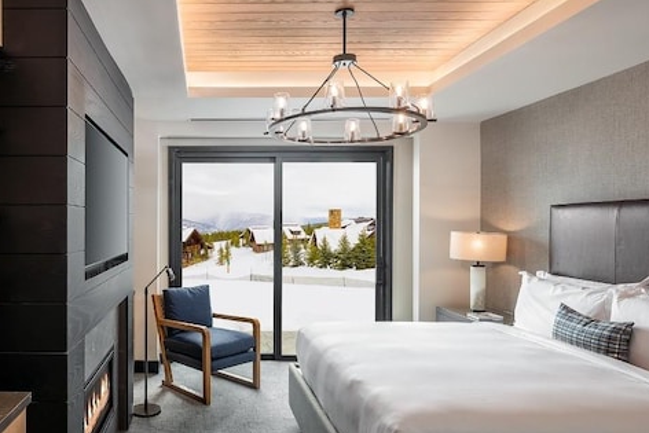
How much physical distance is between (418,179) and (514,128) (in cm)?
95

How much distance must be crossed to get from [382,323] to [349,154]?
6.94ft

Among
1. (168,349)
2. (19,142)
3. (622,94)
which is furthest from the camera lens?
(168,349)

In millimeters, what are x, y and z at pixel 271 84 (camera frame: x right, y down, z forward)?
(-421, -1034, 4050)

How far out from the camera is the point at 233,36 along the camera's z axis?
127 inches

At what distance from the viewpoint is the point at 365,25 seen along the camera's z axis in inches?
122

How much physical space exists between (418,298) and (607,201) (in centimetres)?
197

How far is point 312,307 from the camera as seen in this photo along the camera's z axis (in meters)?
5.26

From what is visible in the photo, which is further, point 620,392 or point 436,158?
point 436,158

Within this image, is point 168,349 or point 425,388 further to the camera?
point 168,349

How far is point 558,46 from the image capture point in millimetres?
2927

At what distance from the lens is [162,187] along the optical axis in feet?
16.3

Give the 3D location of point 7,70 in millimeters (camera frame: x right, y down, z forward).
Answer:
(-1205, -554, 1883)

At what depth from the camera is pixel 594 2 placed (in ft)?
7.87

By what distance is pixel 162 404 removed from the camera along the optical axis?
12.5 feet

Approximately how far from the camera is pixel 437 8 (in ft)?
9.68

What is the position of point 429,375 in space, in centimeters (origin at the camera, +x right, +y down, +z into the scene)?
(48, 73, 239)

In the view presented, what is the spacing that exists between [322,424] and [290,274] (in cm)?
263

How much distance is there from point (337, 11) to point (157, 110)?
6.97 feet

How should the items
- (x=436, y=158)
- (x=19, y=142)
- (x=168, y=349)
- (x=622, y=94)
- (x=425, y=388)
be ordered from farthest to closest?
(x=436, y=158) > (x=168, y=349) > (x=622, y=94) > (x=425, y=388) > (x=19, y=142)

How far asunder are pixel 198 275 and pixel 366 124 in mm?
2249

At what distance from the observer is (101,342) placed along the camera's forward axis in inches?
105

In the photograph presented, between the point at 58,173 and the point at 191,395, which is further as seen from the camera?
the point at 191,395
